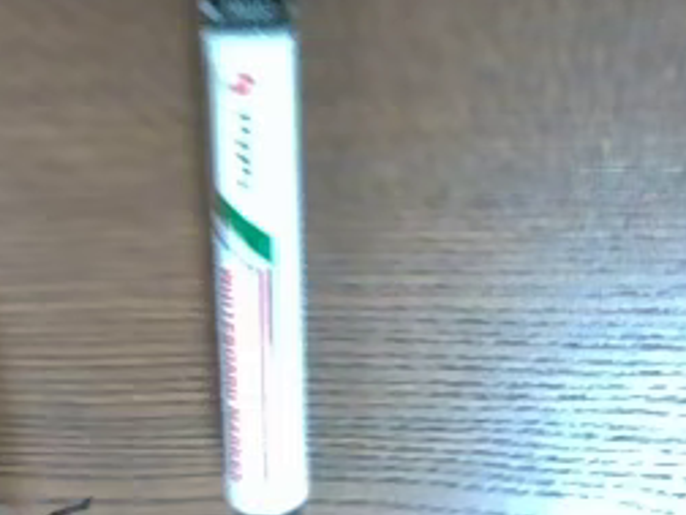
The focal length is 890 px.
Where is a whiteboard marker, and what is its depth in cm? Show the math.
Position in the image: (249, 34)
Endpoints: (210, 153), (297, 149)
Apparent span = √((297 − 210)² + (153 − 149)²) = 87 px
Real span ≈ 1.5 cm
Distance from the camera = focal length × real span / apparent span = 890 × 1.5 / 87 = 15.3 cm
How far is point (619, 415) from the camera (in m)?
0.179
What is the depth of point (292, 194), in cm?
15.5
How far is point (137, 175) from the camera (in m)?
0.168
